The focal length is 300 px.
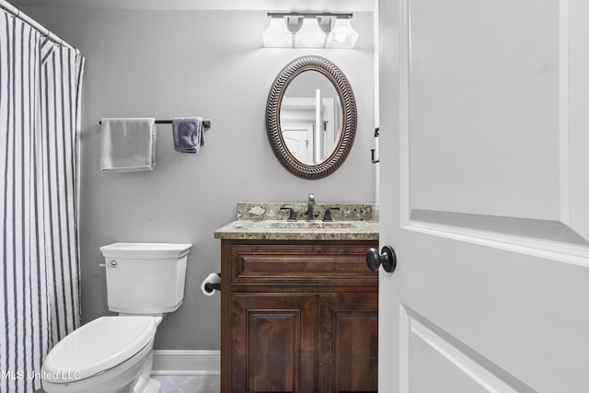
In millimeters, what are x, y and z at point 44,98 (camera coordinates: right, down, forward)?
(-1319, -520, 1572)

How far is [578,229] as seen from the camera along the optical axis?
310 millimetres

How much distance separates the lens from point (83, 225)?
6.05ft

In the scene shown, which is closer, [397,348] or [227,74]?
[397,348]

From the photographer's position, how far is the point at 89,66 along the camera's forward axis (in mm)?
1847

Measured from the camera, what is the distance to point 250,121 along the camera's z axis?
6.10 ft

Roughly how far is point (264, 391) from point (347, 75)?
1.76 meters

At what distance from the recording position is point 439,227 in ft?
1.72

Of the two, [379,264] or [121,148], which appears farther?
[121,148]

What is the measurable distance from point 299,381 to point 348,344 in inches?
10.2

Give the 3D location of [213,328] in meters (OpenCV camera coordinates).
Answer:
(-0.51, 0.82, 1.85)

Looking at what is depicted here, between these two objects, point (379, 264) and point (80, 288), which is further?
point (80, 288)

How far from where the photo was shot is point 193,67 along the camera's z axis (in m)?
1.86

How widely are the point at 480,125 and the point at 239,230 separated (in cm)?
105

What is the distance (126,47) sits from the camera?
6.09ft

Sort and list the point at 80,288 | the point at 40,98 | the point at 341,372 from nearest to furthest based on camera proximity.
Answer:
the point at 341,372 → the point at 40,98 → the point at 80,288

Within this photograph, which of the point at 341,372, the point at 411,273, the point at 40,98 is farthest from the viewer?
the point at 40,98

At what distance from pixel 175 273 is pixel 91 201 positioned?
74 centimetres

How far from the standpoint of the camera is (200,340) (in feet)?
6.07

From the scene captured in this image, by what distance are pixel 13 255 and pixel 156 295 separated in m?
0.65

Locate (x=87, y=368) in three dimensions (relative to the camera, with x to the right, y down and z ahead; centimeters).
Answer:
(-74, 62, 107)

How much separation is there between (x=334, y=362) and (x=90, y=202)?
5.52 feet

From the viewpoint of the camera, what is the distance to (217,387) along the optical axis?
5.56ft
